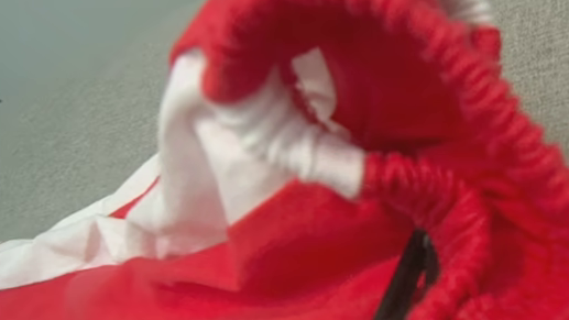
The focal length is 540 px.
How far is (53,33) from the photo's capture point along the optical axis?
85.0 centimetres

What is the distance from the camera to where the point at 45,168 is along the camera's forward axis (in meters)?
0.34

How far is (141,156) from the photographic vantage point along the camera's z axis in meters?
0.28

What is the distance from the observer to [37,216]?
1.015ft

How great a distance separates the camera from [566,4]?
15.7 centimetres

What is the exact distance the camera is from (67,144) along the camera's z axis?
1.121 feet

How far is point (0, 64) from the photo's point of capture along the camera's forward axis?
937 millimetres

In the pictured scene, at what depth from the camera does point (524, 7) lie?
0.17 meters
